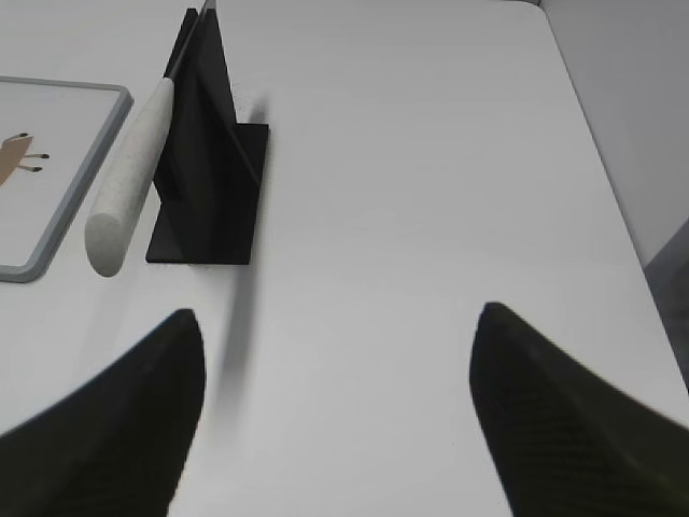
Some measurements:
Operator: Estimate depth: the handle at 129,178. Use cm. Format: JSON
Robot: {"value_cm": 26.1}
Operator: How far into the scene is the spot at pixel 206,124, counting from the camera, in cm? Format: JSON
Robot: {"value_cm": 38.4}
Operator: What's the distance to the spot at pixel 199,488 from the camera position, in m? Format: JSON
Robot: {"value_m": 0.317}
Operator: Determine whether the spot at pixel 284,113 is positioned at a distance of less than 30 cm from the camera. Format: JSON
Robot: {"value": false}
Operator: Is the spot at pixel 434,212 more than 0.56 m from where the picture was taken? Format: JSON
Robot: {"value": false}
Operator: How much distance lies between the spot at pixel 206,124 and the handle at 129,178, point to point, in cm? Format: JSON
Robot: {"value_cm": 13.4}
